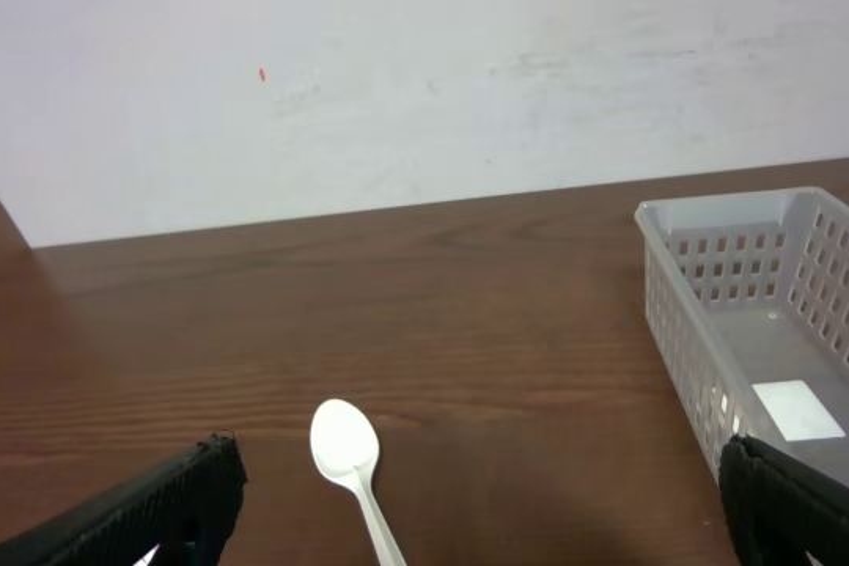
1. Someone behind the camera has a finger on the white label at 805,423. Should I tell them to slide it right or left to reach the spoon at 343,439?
left
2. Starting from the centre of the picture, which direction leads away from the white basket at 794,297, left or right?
left
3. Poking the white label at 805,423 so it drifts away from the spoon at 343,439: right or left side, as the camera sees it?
left
